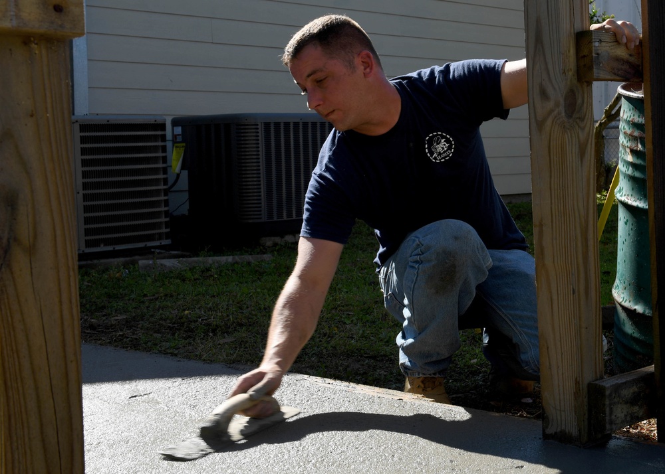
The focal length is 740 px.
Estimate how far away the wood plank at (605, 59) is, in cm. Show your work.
Edges: (576, 56), (642, 56)
Physical span ≈ 16.6 cm
Apparent span = 642 - 576 = 66 px
Depth = focal length * physical span / apparent span = 740 * 16.6 / 66 = 186.1 cm
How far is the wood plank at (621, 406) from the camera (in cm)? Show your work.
Edges: (588, 412), (655, 394)
Physical span ≈ 18.2 cm
Apparent span = sqrt((655 - 588)^2 + (412 - 394)^2) = 69 px
Depth = focal length * physical span / apparent span = 740 * 18.2 / 69 = 195.2 cm
